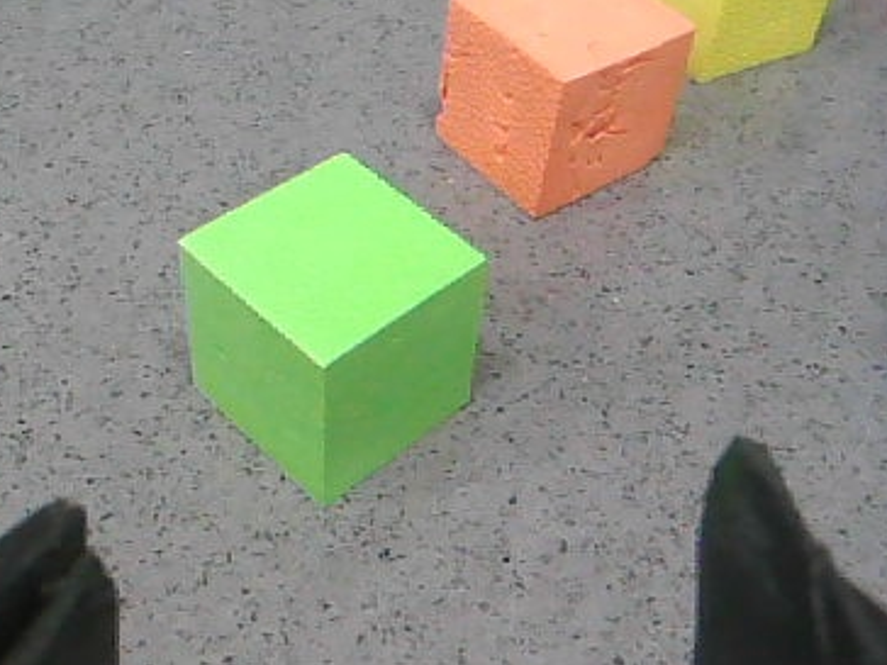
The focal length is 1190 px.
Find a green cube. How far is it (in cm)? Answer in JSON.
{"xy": [332, 322], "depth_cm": 30.4}
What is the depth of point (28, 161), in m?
0.429
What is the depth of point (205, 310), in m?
0.328
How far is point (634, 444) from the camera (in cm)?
36.1
